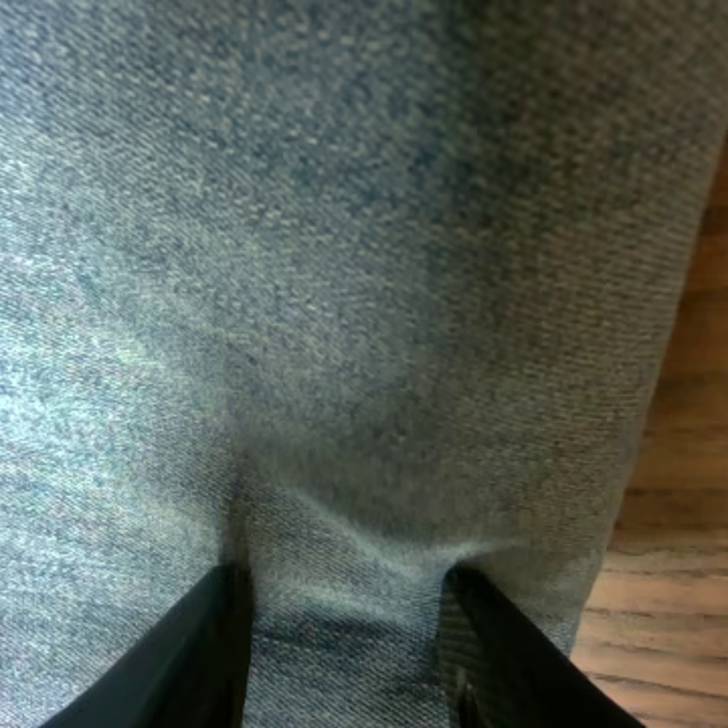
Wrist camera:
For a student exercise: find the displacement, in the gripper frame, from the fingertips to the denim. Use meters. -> left 0.020 meters, up 0.049 meters, forward 0.005 meters
